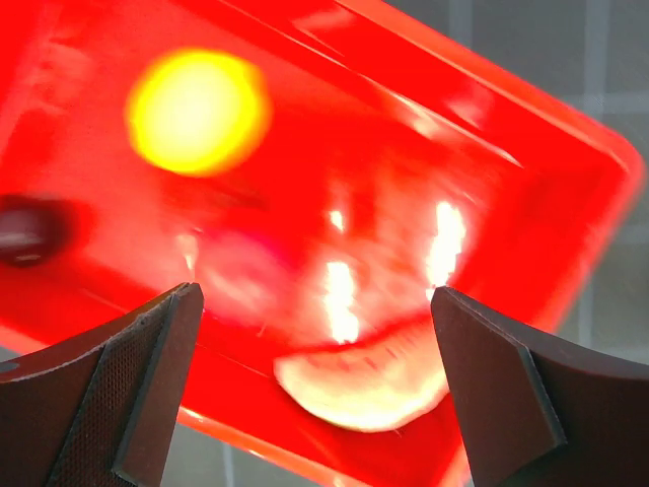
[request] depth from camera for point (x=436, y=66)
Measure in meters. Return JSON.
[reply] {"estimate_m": 0.245}
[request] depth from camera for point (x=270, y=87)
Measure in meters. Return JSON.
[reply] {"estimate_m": 0.306}
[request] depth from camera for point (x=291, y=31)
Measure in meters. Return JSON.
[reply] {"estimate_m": 0.294}
